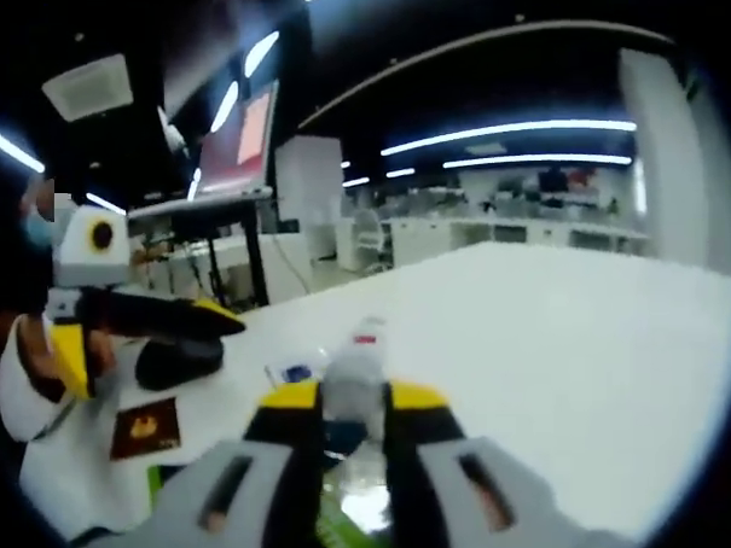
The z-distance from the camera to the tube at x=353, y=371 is 0.4 ft.
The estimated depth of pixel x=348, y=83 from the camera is 9.4 ft.
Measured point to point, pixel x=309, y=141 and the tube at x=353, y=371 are 15.7 ft apart.
